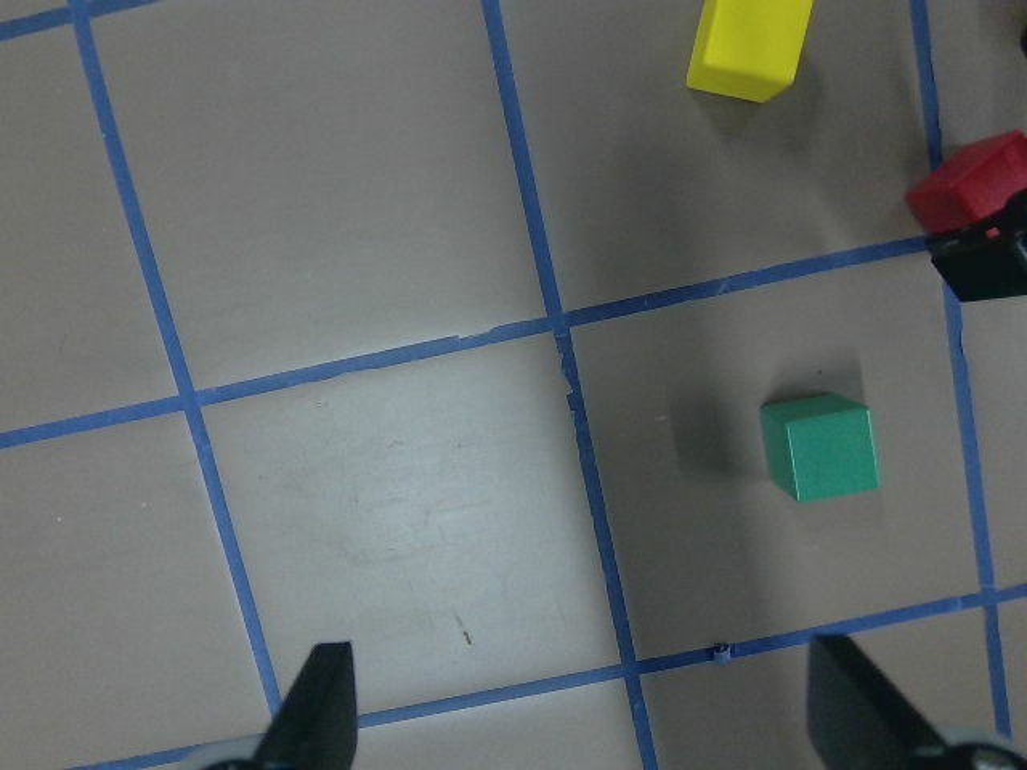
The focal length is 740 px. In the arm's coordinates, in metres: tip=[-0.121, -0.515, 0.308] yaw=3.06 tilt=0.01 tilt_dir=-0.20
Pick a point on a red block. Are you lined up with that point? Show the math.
Red block: at (974, 183)
Spot straight below the gripper: (544, 422)
Gap right in the picture: about 0.233 m
Gap up in the picture: about 0.134 m
Picture right, in the arm's axes = (cos(yaw), sin(yaw)) = (cos(3.06), sin(3.06)) = (-0.997, 0.082)
Picture up, in the arm's axes = (-sin(yaw), cos(yaw)) = (-0.082, -0.997)
Move = gap right * picture right + gap up * picture up = 0.233 * (-0.997, 0.082) + 0.134 * (-0.082, -0.997) = (-0.243, -0.114) m
Target = tip + move = (-0.121, -0.515) + (-0.243, -0.114) = (-0.364, -0.629) m
Length of the move = sqrt((-0.243)^2 + (-0.114)^2) = 0.268 m
Lined up (within 0.02 m)? 0.268 >= 0.02, so no
